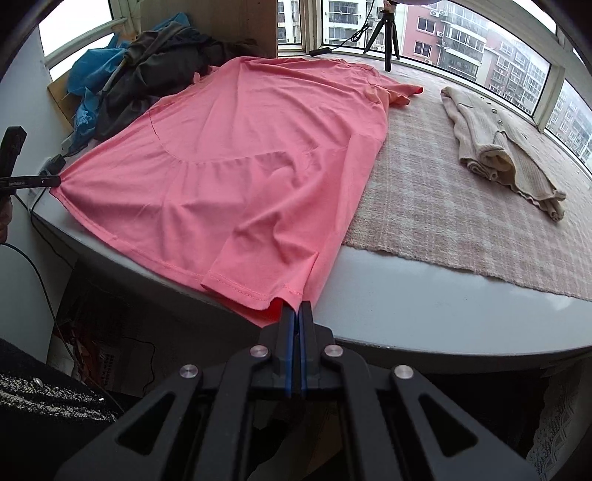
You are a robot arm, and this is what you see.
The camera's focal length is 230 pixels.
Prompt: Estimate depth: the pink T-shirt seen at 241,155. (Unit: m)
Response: Approximately 0.230 metres

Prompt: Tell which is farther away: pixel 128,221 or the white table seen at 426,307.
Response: Pixel 128,221

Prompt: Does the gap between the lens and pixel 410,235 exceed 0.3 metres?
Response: No

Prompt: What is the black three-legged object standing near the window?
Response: It is a tripod.

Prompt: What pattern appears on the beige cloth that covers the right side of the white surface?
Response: Plaid

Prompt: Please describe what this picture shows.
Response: A pink garment is spread across a white surface beside large windows, with a black gripper at its lower edge, another black device at its left corner, and a folded beige garment to the right.

